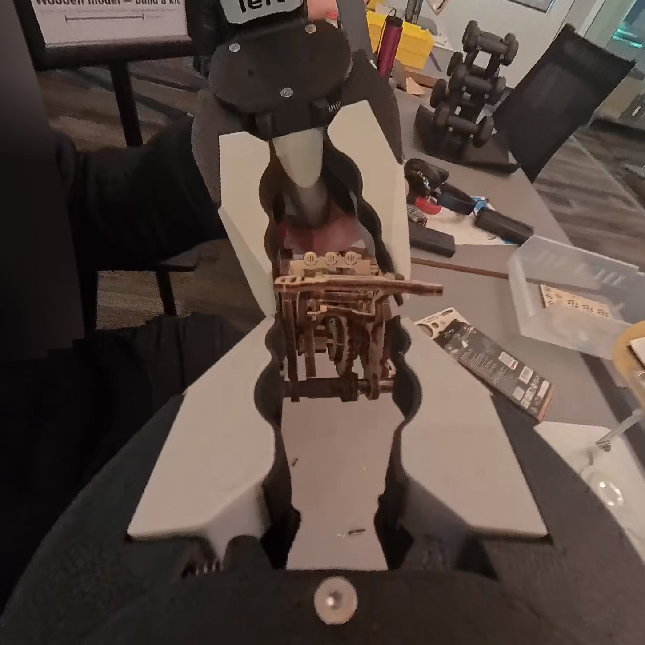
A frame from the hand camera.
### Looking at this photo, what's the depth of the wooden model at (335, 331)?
It's roughly 147 millimeters from the lens.

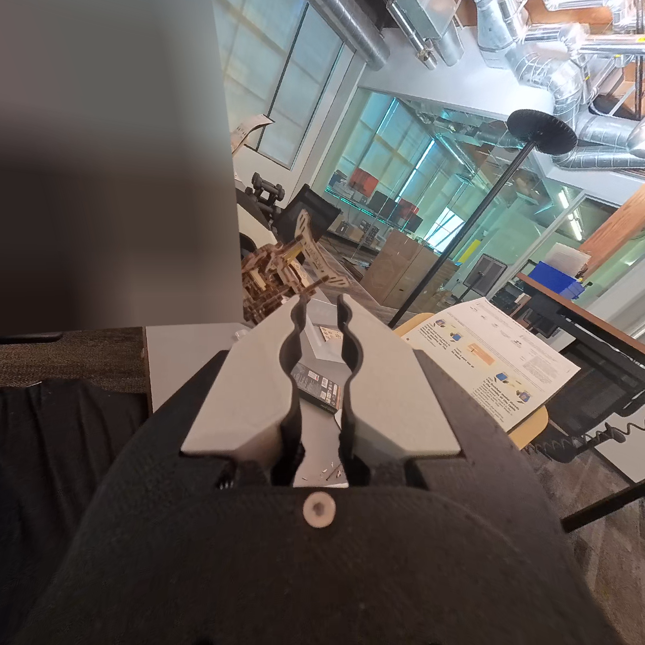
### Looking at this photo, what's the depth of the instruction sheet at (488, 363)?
It's roughly 605 millimeters from the lens.

